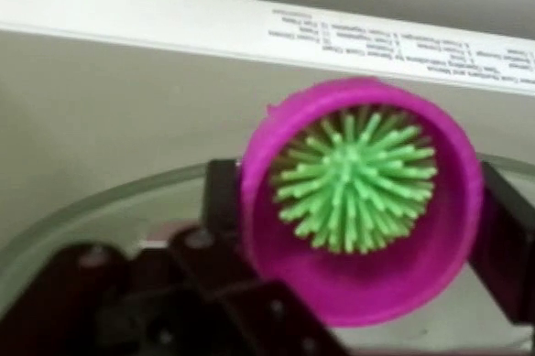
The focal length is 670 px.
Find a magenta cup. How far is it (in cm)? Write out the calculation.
Pixel: (365, 291)
Edge pixels: (260, 124), (458, 273)
Apparent size = sqrt((458 - 260)^2 + (273 - 124)^2) = 248 px
True size: about 5.8 cm
Distance from the camera = focal length * true size / apparent size = 670 * 5.8 / 248 = 15.7 cm
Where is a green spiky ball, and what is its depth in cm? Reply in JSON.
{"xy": [354, 182], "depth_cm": 15.8}
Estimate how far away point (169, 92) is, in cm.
26.6
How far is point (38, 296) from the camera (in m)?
0.104
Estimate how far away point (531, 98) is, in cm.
28.3
